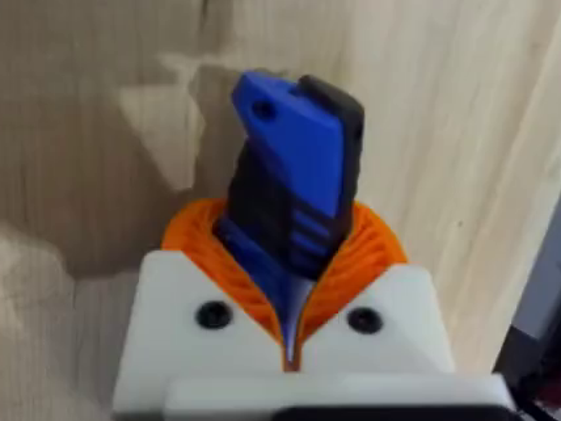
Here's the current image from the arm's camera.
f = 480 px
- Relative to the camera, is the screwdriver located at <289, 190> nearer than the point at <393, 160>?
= yes
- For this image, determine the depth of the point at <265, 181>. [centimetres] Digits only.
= 16.4
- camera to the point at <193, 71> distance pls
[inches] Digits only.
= 7.1
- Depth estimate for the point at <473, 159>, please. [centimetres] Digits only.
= 30.2
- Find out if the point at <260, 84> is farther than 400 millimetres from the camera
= no
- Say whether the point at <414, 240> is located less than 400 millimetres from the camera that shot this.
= yes
